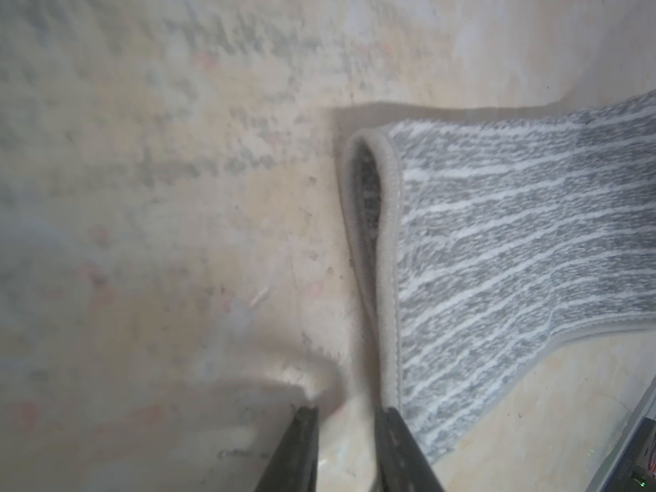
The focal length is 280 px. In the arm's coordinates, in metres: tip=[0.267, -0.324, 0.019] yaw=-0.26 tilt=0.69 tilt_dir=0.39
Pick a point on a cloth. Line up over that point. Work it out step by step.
Cloth: at (537, 250)
Where the gripper would land: (329, 401)
Error right in the image ≈ 0.120 m
Error up in the image ≈ 0.045 m
Image right, in the arm's axes = (cos(yaw), sin(yaw)) = (cos(-0.26), sin(-0.26)) = (0.966, -0.257)
Image up, in the arm's axes = (-sin(yaw), cos(yaw)) = (0.257, 0.966)
Move = error right · image right + error up · image up = 0.120 · (0.966, -0.257) + 0.045 · (0.257, 0.966) = (0.127, 0.013) m
Goal = tip + move = (0.267, -0.324) + (0.127, 0.013) = (0.394, -0.311) m
Length of the move = √(0.127² + 0.013²) = 0.128 m
Lined up to begin with (within 0.02 m)? 0.128 ≥ 0.02, so no
